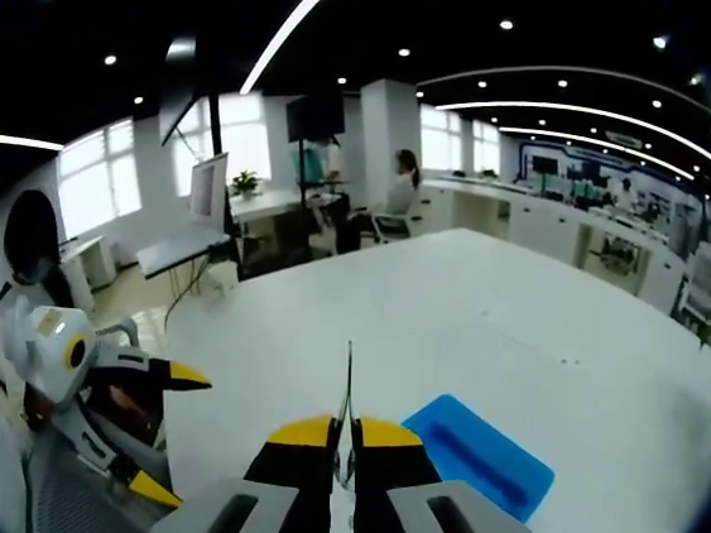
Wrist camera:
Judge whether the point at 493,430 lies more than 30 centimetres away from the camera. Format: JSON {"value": false}
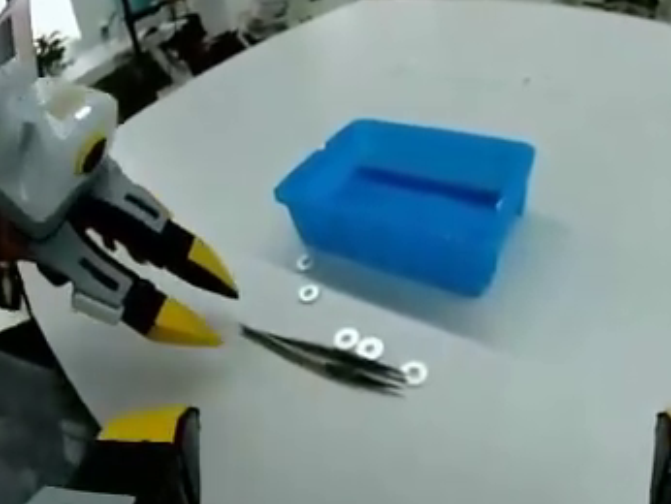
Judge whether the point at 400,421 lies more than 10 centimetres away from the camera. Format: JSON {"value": true}
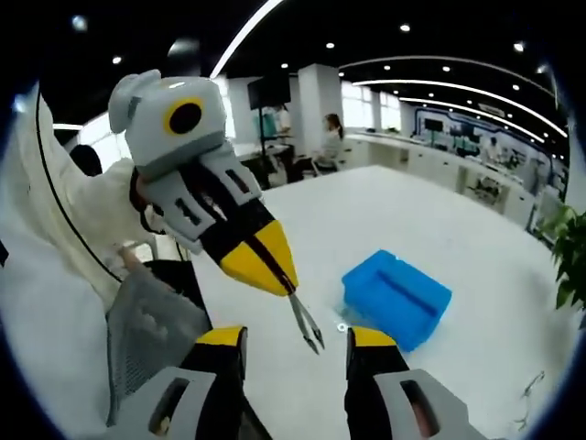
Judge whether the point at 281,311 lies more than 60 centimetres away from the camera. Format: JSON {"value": false}
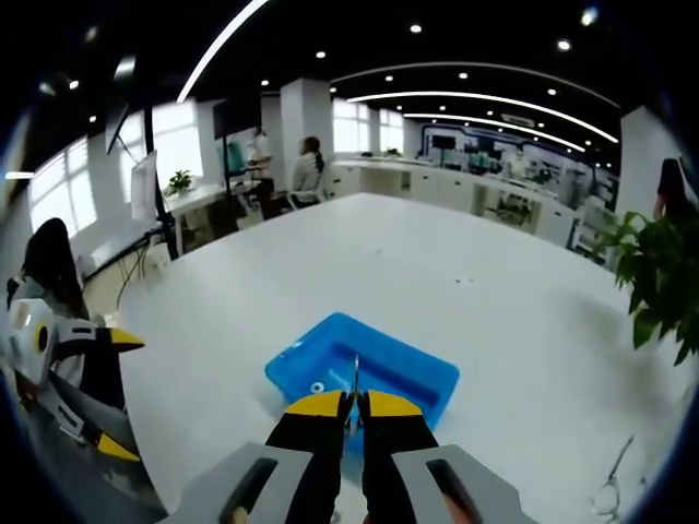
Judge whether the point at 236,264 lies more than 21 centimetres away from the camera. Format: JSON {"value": true}
